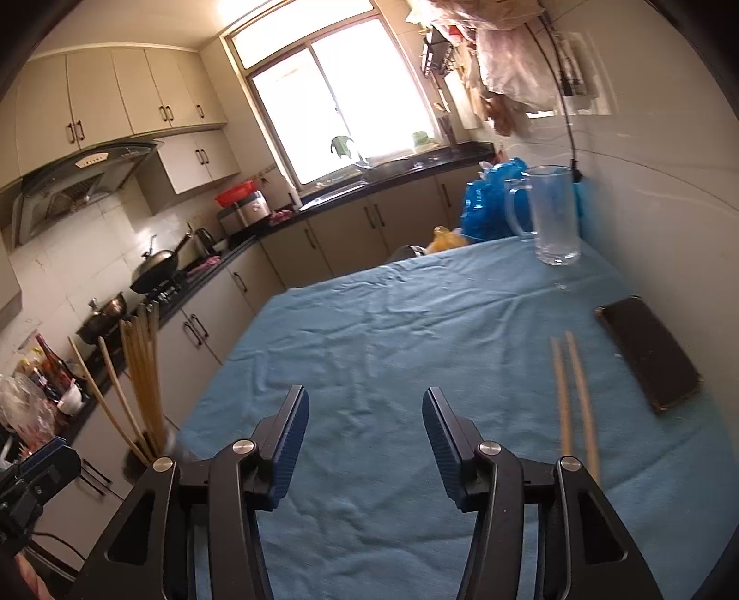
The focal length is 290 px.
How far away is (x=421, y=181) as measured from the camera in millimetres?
1288

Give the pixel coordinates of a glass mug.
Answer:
(552,216)

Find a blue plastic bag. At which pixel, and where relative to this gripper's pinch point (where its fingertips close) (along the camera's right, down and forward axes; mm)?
(494, 198), offset (337, -348, 502)

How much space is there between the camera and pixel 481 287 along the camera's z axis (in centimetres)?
40.4

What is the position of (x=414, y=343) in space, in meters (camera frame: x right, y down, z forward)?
(0.065, 0.032, 0.361)

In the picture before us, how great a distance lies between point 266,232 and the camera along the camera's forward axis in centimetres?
161.6

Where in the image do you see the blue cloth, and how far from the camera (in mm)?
[369, 323], 435 mm

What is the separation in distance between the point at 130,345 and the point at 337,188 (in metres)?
1.868

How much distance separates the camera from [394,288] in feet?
1.625

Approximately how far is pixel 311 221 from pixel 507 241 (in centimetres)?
124.2

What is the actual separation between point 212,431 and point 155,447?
129mm

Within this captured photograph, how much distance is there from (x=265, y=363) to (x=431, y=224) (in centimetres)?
122.8

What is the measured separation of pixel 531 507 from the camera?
0.489 ft

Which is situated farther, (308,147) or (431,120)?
(308,147)

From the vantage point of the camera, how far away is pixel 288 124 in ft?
5.726

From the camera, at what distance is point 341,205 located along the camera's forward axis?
1440 millimetres

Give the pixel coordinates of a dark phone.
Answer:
(647,350)

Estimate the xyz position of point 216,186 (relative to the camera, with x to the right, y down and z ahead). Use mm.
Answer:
(-1183, -1058, 1877)

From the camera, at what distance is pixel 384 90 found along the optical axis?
1.486m

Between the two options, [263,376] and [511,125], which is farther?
[511,125]

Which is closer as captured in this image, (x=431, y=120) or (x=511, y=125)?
(x=511, y=125)
